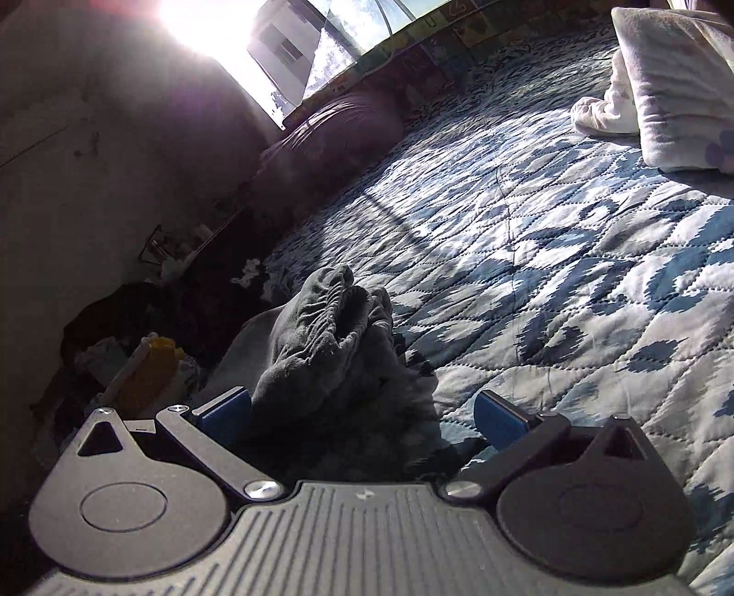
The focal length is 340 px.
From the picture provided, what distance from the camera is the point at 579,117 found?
0.310 metres

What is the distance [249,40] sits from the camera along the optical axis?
1.422m

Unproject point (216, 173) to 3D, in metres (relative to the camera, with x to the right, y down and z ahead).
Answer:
(-0.975, -0.908, 2.013)

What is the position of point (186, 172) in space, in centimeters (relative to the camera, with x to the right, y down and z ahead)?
(-124.4, -97.2, 204.6)

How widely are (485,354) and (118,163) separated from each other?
2.494 m

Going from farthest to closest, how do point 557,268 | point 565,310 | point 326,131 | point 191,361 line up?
point 326,131, point 191,361, point 557,268, point 565,310

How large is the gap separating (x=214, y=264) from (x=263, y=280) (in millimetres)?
1036

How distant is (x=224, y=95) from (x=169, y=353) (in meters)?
1.797

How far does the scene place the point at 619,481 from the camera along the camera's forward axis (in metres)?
0.047

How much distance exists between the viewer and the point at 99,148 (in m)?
1.599

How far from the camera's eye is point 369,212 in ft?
2.252

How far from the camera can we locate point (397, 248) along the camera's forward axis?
1.457 ft

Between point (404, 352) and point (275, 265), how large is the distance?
75.4 cm

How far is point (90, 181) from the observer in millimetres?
1513

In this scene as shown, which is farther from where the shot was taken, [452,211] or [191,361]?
[191,361]

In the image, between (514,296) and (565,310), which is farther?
(514,296)

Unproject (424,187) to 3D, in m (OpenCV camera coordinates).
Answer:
(0.109, -0.215, 0.568)

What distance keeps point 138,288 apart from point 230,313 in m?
1.077

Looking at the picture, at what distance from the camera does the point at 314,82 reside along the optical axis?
1503mm

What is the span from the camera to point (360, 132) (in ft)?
3.744

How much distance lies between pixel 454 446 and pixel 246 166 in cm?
215.5

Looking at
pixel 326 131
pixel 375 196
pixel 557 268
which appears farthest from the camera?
pixel 326 131

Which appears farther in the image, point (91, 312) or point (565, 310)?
point (91, 312)
